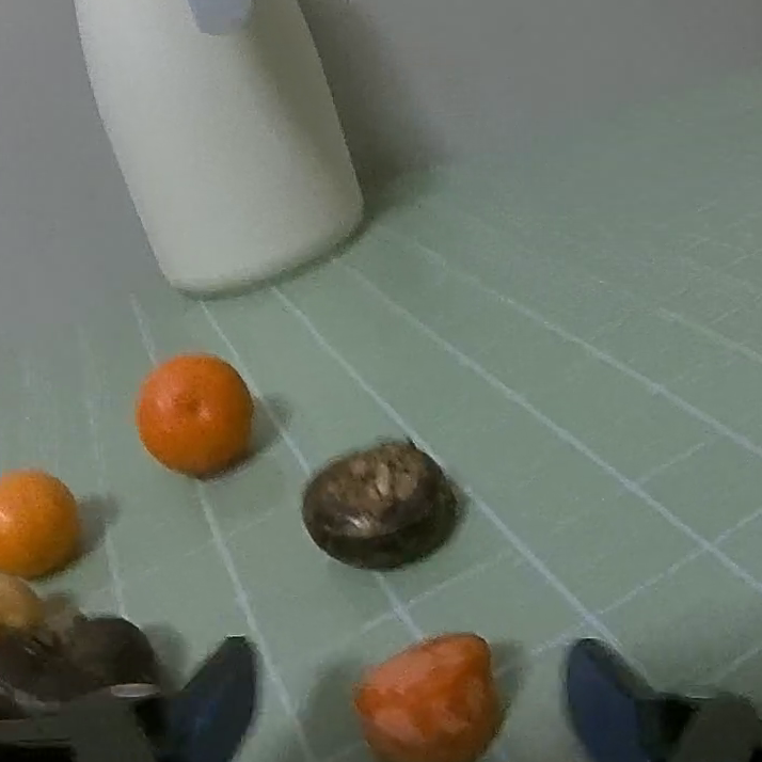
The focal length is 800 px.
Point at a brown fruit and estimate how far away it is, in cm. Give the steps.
Pixel: (379, 518)
Endpoints: (310, 536), (449, 477)
Apparent size = √((449 − 310)² + (536 − 477)²) = 151 px
Physical size ≈ 4.2 cm
Distance = focal length × physical size / apparent size = 800 × 4.2 / 151 = 22.3 cm
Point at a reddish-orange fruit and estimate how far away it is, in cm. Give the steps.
Pixel: (428, 713)
Endpoints: (363, 734), (499, 685)
Apparent size = √((499 − 363)² + (734 − 685)²) = 145 px
Physical size ≈ 3.1 cm
Distance = focal length × physical size / apparent size = 800 × 3.1 / 145 = 17.1 cm
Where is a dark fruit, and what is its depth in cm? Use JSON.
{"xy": [66, 675], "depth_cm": 18.1}
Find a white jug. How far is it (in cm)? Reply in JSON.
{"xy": [209, 121], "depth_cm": 37.0}
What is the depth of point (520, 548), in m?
0.216
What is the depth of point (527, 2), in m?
0.521
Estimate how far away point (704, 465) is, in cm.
22.2
